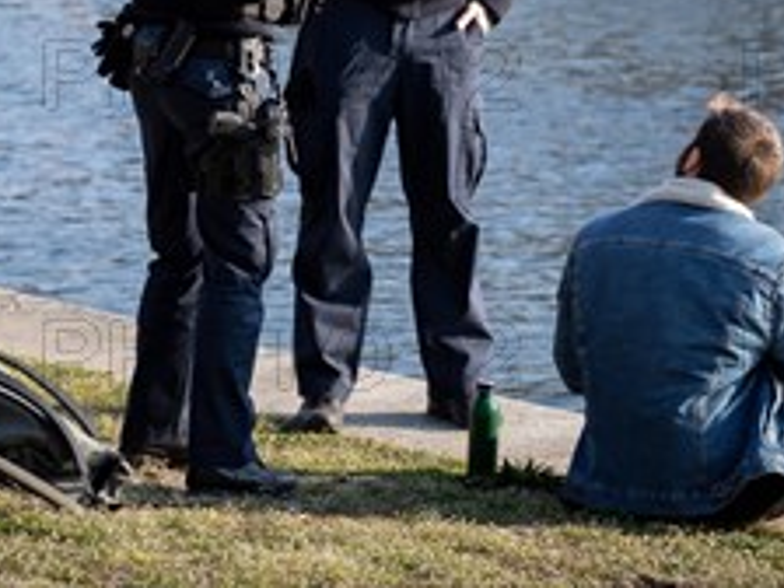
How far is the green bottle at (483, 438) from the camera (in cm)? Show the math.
Opposite edges: (487, 383), (482, 479)
Real size ~ 26.4 cm
Size in pixels = sqrt((487 - 482)**2 + (479 - 383)**2) = 96 px
Focal length ~ 3420 px
Distance from the camera = focal length * real size / size in pixels = 3420 * 26.4 / 96 = 940.5 cm
